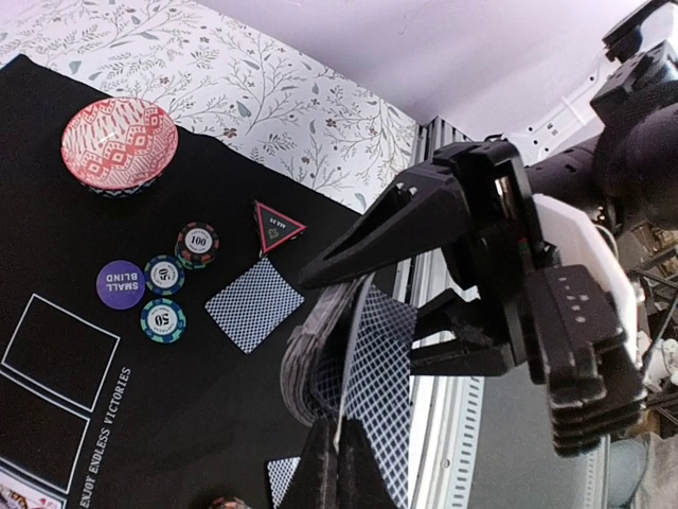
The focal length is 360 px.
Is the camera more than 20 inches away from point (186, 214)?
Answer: No.
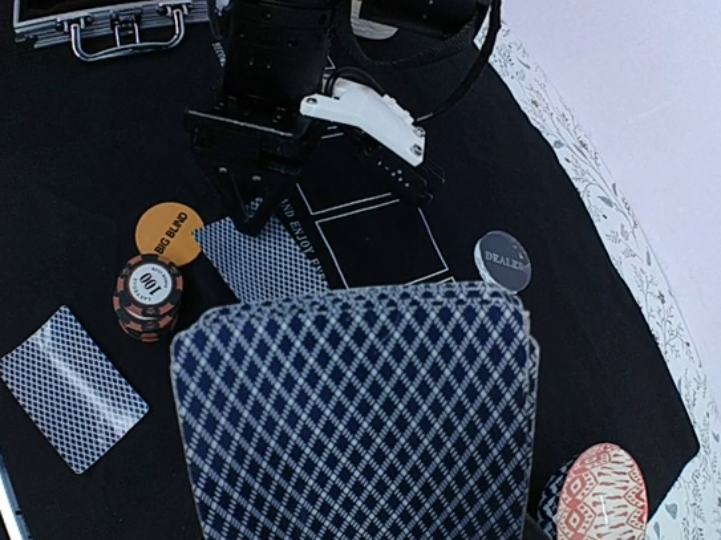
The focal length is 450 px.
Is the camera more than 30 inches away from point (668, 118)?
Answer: No.
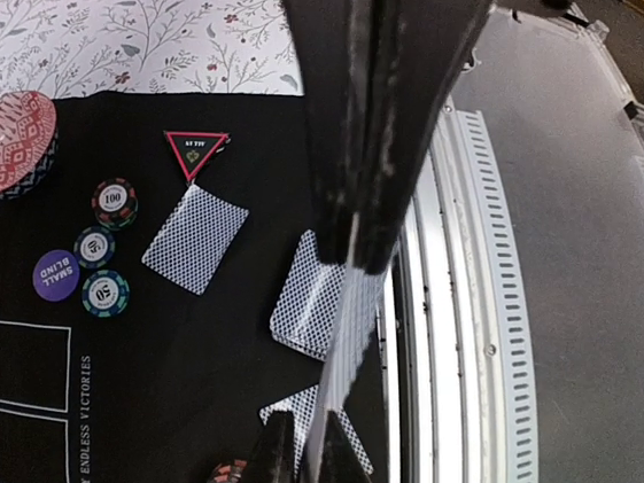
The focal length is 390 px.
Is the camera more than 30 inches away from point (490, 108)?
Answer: No.
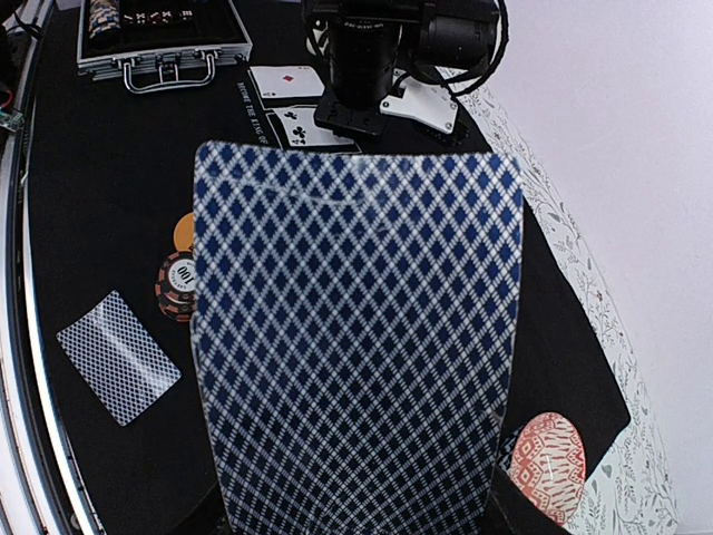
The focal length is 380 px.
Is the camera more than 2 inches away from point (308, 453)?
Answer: Yes.
